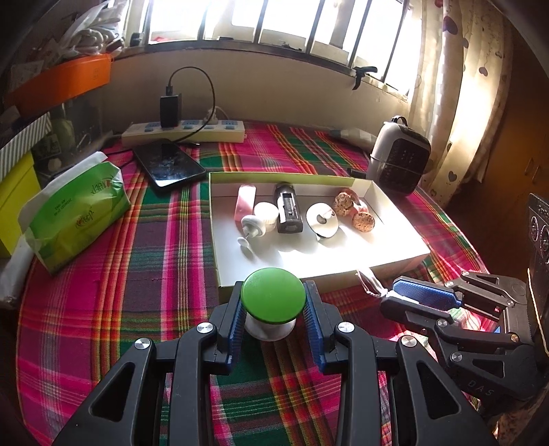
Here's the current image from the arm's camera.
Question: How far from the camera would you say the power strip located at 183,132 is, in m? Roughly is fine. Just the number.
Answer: 0.34

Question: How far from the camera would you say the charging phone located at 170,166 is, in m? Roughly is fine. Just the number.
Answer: 0.27

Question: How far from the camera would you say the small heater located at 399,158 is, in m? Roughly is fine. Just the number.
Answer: 0.30

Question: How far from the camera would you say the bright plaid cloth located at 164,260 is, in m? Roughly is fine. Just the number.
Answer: 0.18

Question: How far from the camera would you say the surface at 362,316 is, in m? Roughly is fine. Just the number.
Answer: 0.18

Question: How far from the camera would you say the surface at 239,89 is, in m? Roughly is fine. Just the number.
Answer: 0.44

